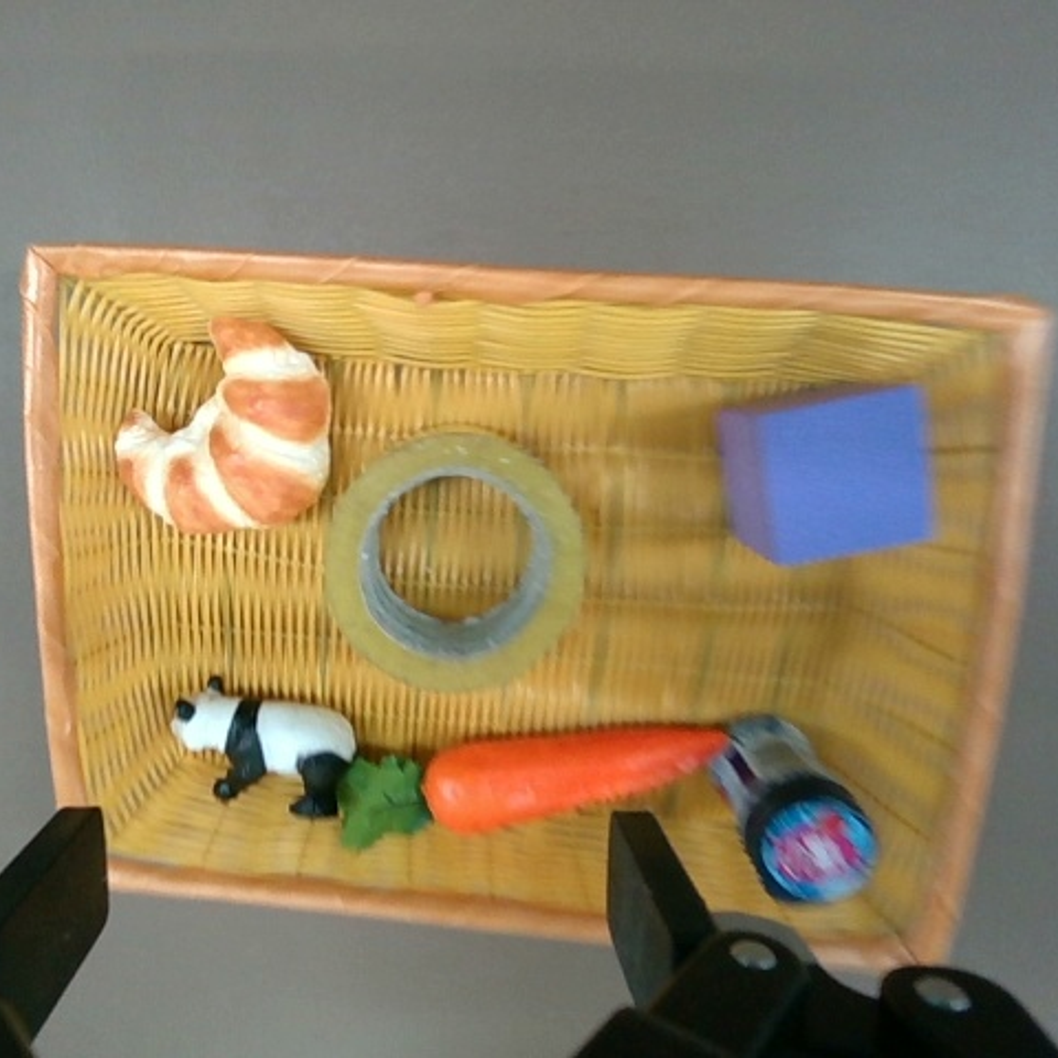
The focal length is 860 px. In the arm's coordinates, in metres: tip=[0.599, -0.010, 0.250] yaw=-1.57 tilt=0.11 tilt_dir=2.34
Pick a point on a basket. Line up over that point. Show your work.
Basket: at (602, 373)
Going straight down, the gripper lands at: (431, 580)
Offset right in the picture ≈ 0.079 m
Offset up in the picture ≈ 0.097 m
Picture right, in the arm's axes = (cos(yaw), sin(yaw)) = (cos(-1.57), sin(-1.57)) = (0.001, -1.000)
Picture up, in the arm's axes = (-sin(yaw), cos(yaw)) = (1.000, 0.001)
Move = offset right × picture right + offset up × picture up = 0.079 × (0.001, -1.000) + 0.097 × (1.000, 0.001) = (0.097, -0.079) m
Target = tip + move = (0.599, -0.010) + (0.097, -0.079) = (0.696, -0.089) m
Length of the move = √(0.097² + (-0.079)²) = 0.125 m
Lined up already (within 0.02 m)? 0.125 ≥ 0.02, so no
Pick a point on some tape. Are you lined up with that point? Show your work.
Tape: at (430, 651)
Going straight down, the gripper lands at: (431, 580)
Offset right in the picture ≈ 0.002 m
Offset up in the picture ≈ -0.022 m
Picture right, in the arm's axes = (cos(yaw), sin(yaw)) = (cos(-1.57), sin(-1.57)) = (0.001, -1.000)
Picture up, in the arm's axes = (-sin(yaw), cos(yaw)) = (1.000, 0.001)
Move = offset right × picture right + offset up × picture up = 0.002 × (0.001, -1.000) + (-0.022) × (1.000, 0.001) = (-0.022, -0.002) m
Target = tip + move = (0.599, -0.010) + (-0.022, -0.002) = (0.577, -0.012) m
Length of the move = √((-0.022)² + (-0.002)²) = 0.022 m
Lined up (within 0.02 m)? 0.022 ≥ 0.02, so no
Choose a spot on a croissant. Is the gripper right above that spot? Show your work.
Croissant: at (250, 463)
Going straight down, the gripper lands at: (431, 580)
Offset right in the picture ≈ -0.072 m
Offset up in the picture ≈ 0.061 m
Picture right, in the arm's axes = (cos(yaw), sin(yaw)) = (cos(-1.57), sin(-1.57)) = (0.001, -1.000)
Picture up, in the arm's axes = (-sin(yaw), cos(yaw)) = (1.000, 0.001)
Move = offset right × picture right + offset up × picture up = -0.072 × (0.001, -1.000) + 0.061 × (1.000, 0.001) = (0.061, 0.072) m
Target = tip + move = (0.599, -0.010) + (0.061, 0.072) = (0.660, 0.062) m
Length of the move = √(0.061² + 0.072²) = 0.094 m
Lined up (within 0.02 m)? 0.094 ≥ 0.02, so no
